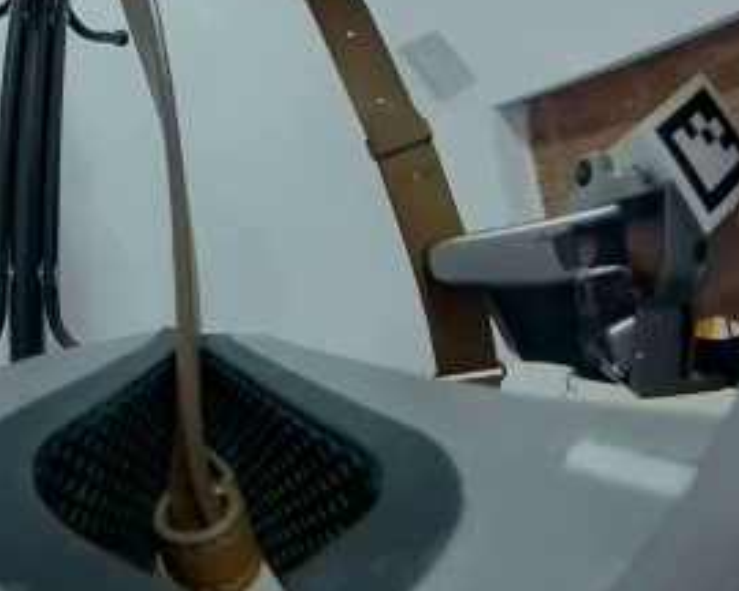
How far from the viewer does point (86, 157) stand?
56.3 cm

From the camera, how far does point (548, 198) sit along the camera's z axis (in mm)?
1393

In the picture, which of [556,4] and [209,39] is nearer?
[209,39]

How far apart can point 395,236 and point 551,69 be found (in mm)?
664

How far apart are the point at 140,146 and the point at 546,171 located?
124.0 cm

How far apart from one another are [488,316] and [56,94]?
1.212ft

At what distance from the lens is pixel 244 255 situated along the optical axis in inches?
32.15

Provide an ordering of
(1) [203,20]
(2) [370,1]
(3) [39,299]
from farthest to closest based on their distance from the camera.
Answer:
(2) [370,1], (1) [203,20], (3) [39,299]

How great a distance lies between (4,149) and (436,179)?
32.9 centimetres

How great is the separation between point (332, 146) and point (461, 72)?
0.546 metres

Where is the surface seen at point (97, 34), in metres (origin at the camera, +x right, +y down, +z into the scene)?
(-0.271, -0.262, 0.303)

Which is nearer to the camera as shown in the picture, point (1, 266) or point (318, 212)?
point (1, 266)

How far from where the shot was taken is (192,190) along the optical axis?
719 millimetres

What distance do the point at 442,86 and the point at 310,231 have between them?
0.713m

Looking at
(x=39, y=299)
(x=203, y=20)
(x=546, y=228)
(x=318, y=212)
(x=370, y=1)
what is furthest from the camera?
(x=370, y=1)

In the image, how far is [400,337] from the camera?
1.174 m

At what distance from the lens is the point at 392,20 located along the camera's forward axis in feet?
3.835

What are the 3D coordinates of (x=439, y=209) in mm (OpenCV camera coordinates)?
(43, -50, 263)

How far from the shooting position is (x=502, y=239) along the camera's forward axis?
0.230 metres

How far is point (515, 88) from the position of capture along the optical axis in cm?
120.0

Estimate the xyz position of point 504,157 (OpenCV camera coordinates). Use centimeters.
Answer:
(43.5, -39.5, 130.7)

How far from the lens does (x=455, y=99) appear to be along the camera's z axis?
1.300 metres

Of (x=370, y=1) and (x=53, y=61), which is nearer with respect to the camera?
(x=53, y=61)
